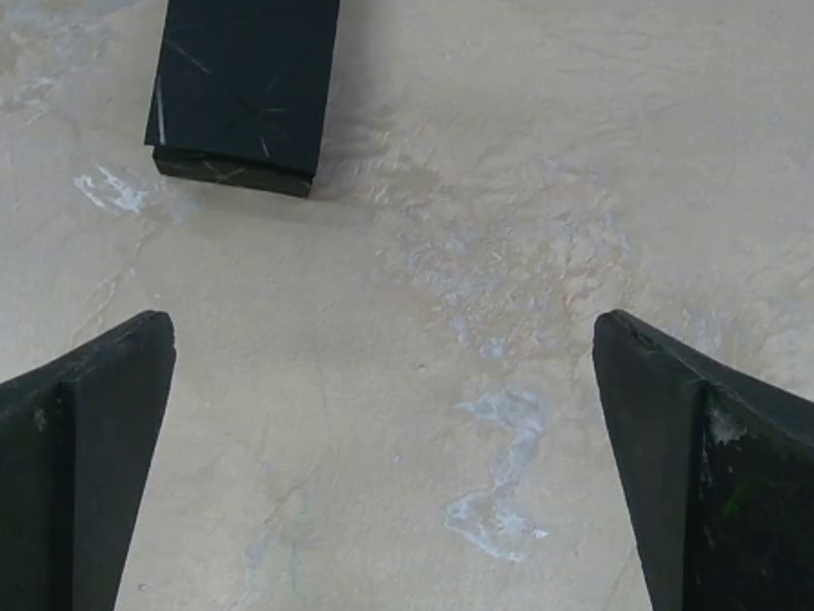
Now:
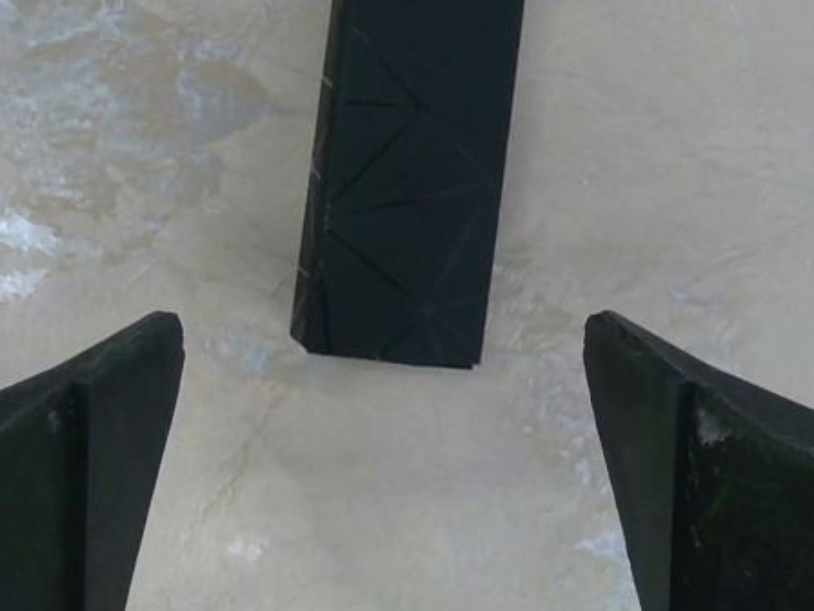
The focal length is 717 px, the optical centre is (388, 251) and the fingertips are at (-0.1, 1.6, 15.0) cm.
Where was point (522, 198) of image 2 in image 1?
[385, 69]
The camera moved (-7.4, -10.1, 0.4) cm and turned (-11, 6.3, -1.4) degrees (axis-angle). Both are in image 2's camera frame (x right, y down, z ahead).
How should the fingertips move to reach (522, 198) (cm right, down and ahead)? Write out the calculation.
Match in image 1: (385, 69)
Lens distortion: small
Without the rotation = (385, 69) rotated by (11, -6.3, 1.4) degrees = (309, -90)
Shift in y = -90 - 198 = -288 px
Pixels from centre = -90 - 251 = -341 px
Depth = (focal length * move down - pixels from centre * move ahead) / shift = (717 * (-10.1) - (-341) * 0.4) / (-288) = (-7241.7 - (-136.4)) / (-288) = -7105.3 / (-288) = 24.7 cm
Right of the camera = (x - centre x) * depth / focal length = (522 - 388) * 24.7 / 717 = 4.6 cm
Down from the camera = (y - centre y) * depth / focal length = (198 - 251) * 24.7 / 717 = -1.8 cm
From the fingertips = (right, down, depth) - fingertips = (4.6, -1.8, 24.7) - (-0.1, 1.6, 15.0) = (4.7, -3.4, 9.7) cm
Would closing now pinch that exact spot? no
